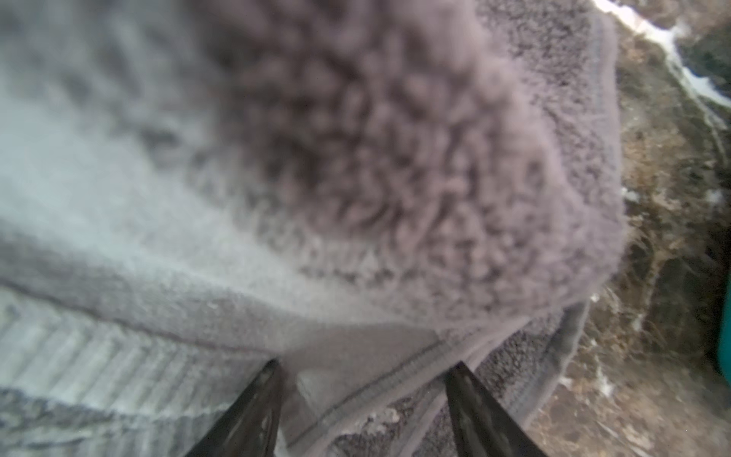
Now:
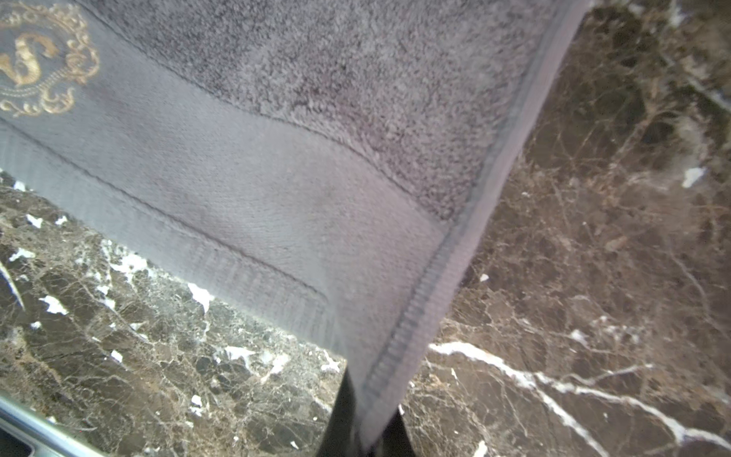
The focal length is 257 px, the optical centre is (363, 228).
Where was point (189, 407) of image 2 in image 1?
out of view
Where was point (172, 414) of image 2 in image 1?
out of view
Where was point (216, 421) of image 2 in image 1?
out of view
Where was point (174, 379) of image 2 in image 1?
out of view
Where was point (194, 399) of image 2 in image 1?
out of view
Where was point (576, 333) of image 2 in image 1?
out of view
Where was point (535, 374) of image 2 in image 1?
out of view
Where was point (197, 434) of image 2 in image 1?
out of view
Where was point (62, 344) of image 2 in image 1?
out of view
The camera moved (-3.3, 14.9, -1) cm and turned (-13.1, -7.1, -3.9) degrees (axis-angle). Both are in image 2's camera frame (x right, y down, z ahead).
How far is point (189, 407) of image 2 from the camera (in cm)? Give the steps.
In image 1: out of view, so can't triangulate
Depth by eye ≈ 18.5 cm
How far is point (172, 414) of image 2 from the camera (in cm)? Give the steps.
In image 1: out of view, so can't triangulate
Depth by eye ≈ 18.7 cm
